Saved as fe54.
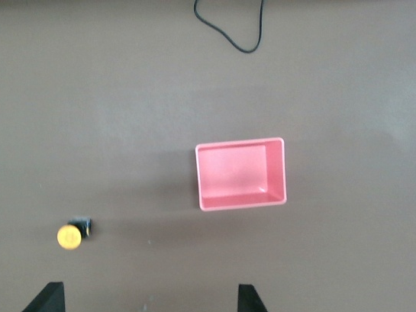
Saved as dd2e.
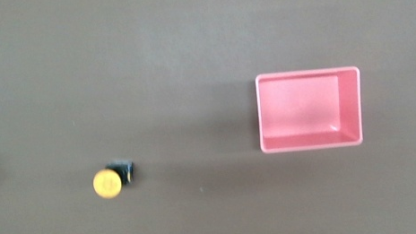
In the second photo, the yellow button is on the left.
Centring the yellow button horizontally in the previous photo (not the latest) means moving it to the right.
